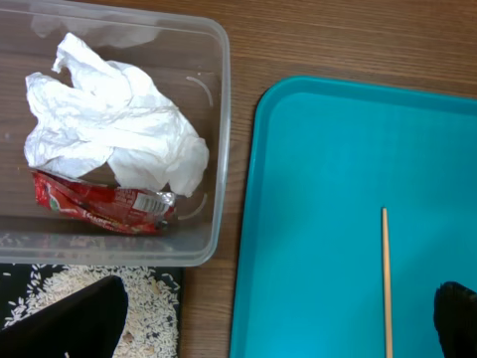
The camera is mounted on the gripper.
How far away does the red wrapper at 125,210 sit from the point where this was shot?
Roughly 12.1 inches.
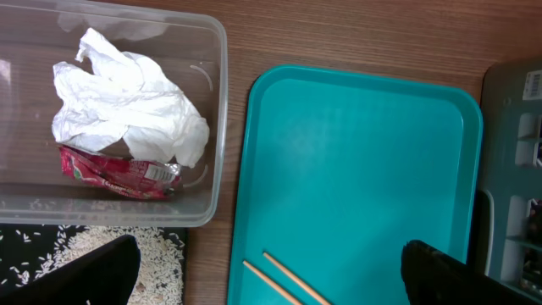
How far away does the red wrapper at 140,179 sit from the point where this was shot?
Roughly 12.1 inches.
